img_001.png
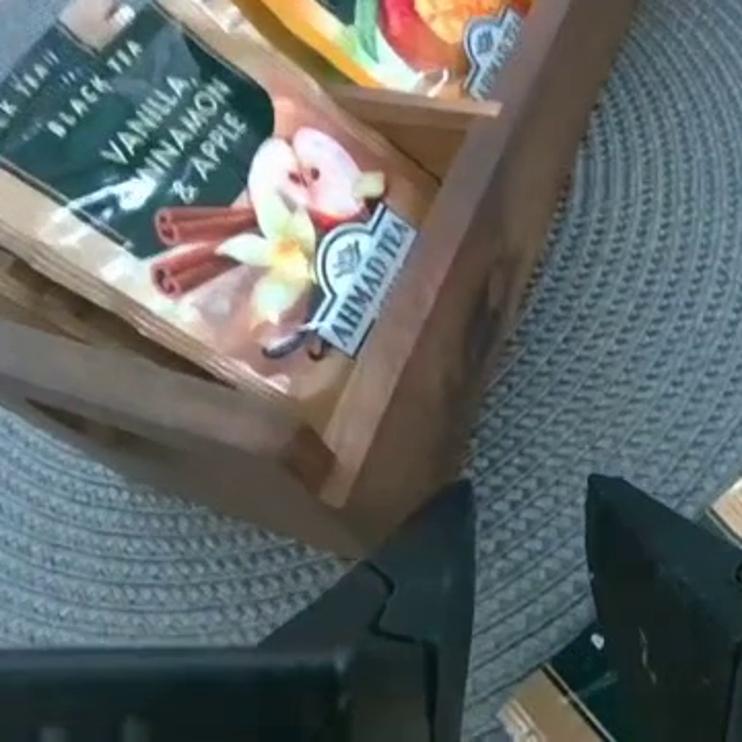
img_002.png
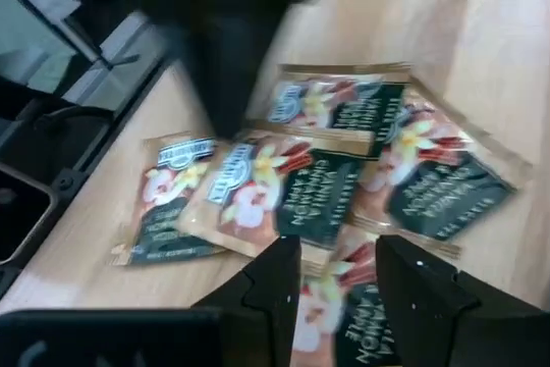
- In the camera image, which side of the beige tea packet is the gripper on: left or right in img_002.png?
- Right
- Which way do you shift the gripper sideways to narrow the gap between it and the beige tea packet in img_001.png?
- Left
